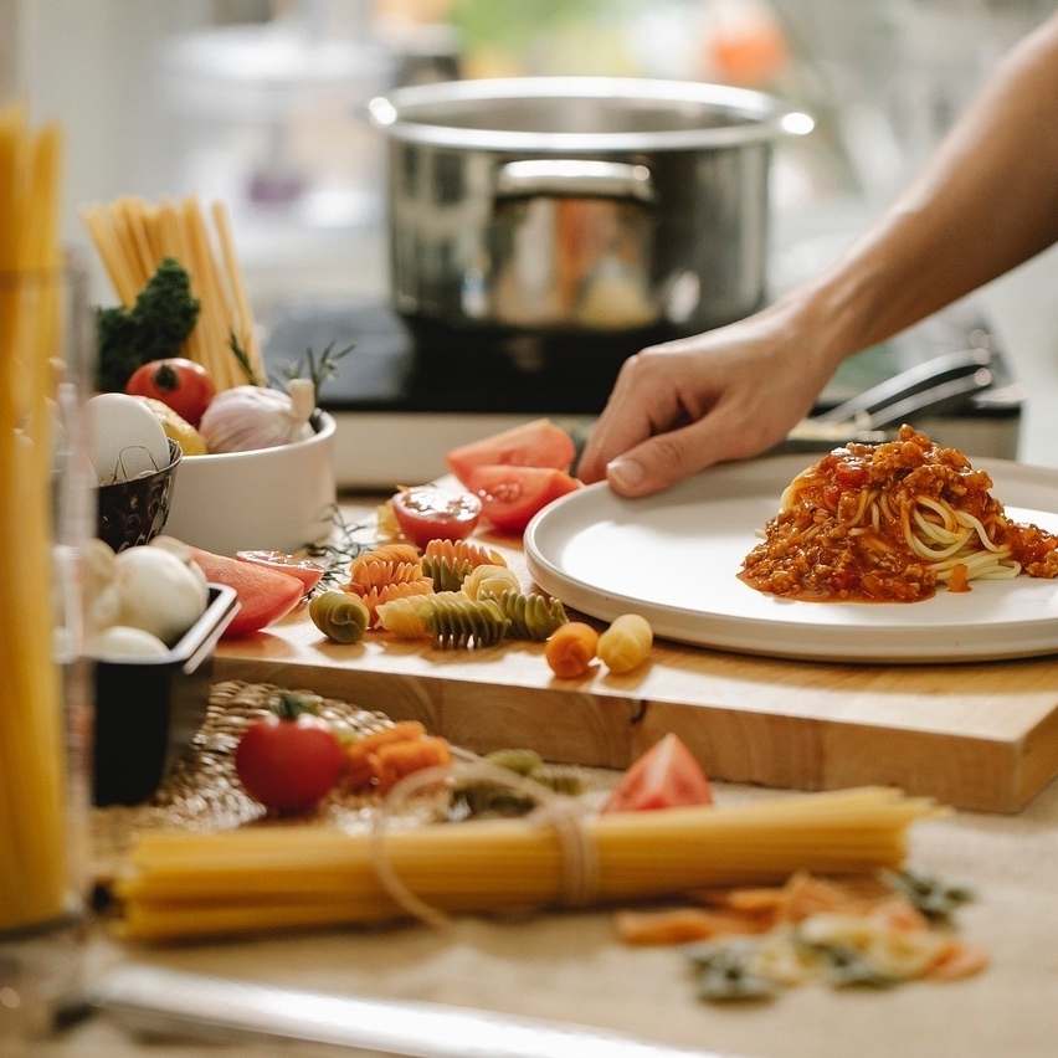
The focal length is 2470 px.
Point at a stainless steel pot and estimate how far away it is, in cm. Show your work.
Location: (580, 204)
Opposite edges: (390, 207), (766, 200)
Span in the image = sqrt((766 - 390)^2 + (207 - 200)^2) = 376 px
Physical span: about 20.1 cm
Distance = focal length * physical span / span in the image = 2470 * 20.1 / 376 = 132.0 cm
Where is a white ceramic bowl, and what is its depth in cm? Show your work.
Location: (257, 497)
Opposite edges: (165, 523), (333, 477)
Span in the image = sqrt((333 - 165)^2 + (523 - 477)^2) = 174 px
Physical span: about 7.9 cm
Distance = focal length * physical span / span in the image = 2470 * 7.9 / 174 = 112.1 cm
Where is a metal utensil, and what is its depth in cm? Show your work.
Location: (898, 400)
Opposite edges: (774, 450), (990, 363)
Span in the image = sqrt((990 - 774)^2 + (450 - 363)^2) = 233 px
Physical span: about 12.1 cm
Distance = focal length * physical span / span in the image = 2470 * 12.1 / 233 = 128.3 cm
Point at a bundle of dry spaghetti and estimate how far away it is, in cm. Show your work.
Location: (499, 862)
Opposite edges: (121, 893), (934, 812)
Span in the image = sqrt((934 - 121)^2 + (893 - 812)^2) = 817 px
Physical span: about 27.0 cm
Distance = focal length * physical span / span in the image = 2470 * 27.0 / 817 = 81.6 cm
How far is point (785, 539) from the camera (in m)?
1.06
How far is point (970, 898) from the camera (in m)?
0.84
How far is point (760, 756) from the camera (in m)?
0.94
